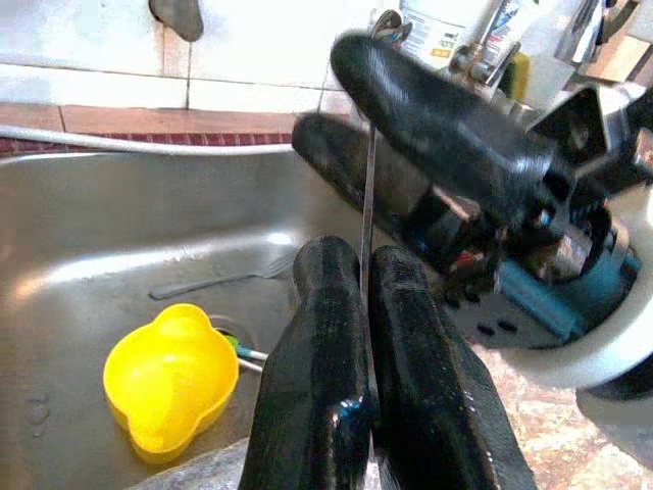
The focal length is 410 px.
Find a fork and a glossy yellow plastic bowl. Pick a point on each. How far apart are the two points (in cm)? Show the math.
Fork: pixel (166, 291), depth ~ 46.6 cm
Glossy yellow plastic bowl: pixel (170, 373), depth ~ 37.7 cm
Offset across the image ~ 7.6 cm
Depth offset = 46.6 - 37.7 = 8.9 cm
Straight-line distance = sqrt(offset across the image**2 + depth offset**2) = sqrt(7.6**2 + 8.9**2) = 11.7 cm
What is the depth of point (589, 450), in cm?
24.2
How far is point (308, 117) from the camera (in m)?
0.140
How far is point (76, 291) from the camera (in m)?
0.424
